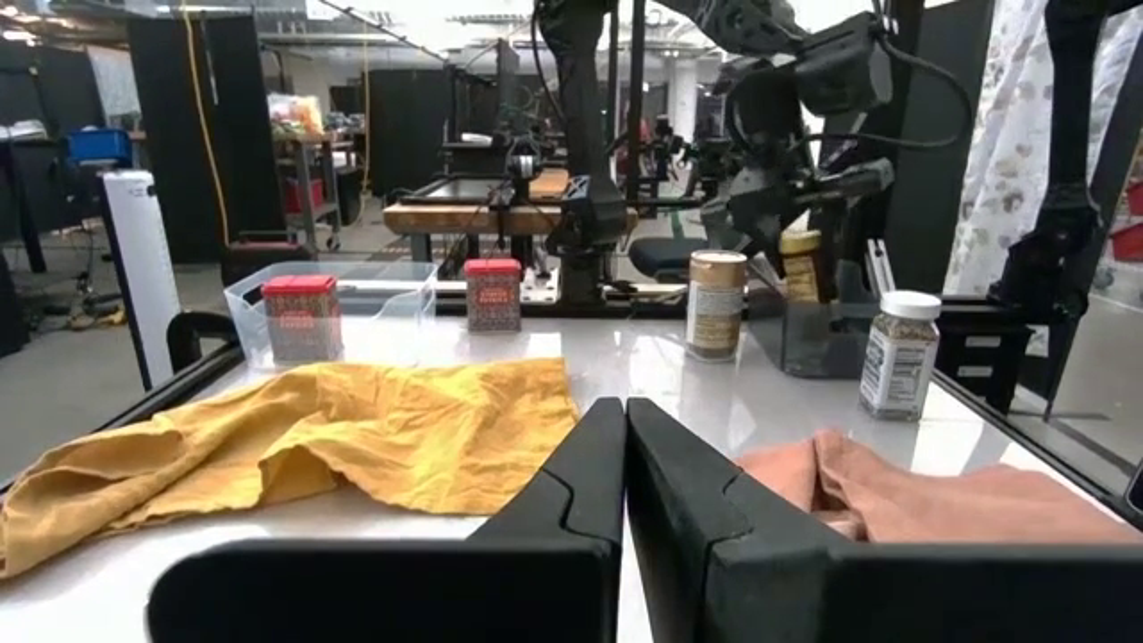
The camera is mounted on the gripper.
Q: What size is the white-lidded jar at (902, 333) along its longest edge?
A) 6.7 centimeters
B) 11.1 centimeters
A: B
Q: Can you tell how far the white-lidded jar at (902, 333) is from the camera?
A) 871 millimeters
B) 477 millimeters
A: B
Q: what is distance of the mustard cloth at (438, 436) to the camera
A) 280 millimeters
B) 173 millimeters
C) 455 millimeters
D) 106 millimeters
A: C
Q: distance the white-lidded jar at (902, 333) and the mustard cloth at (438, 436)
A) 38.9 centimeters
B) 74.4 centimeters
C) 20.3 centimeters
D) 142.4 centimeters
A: A
